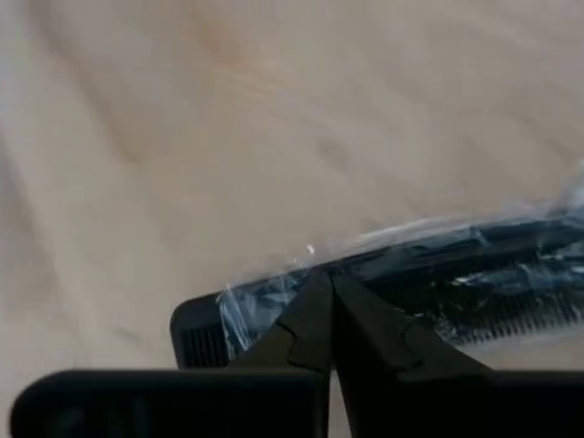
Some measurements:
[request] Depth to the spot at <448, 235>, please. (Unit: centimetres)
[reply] It's roughly 10.1 centimetres from the lens.
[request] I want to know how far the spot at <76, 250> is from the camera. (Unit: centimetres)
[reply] About 13.0 centimetres from the camera.
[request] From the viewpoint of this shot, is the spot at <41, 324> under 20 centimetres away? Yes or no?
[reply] Yes.
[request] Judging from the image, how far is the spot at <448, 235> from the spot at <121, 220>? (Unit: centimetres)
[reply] It comes to 9.8 centimetres.
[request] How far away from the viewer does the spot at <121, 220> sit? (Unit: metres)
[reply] The camera is 0.127 metres from the spot at <121, 220>.
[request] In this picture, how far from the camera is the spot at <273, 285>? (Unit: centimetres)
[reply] Somewhere near 11.1 centimetres.
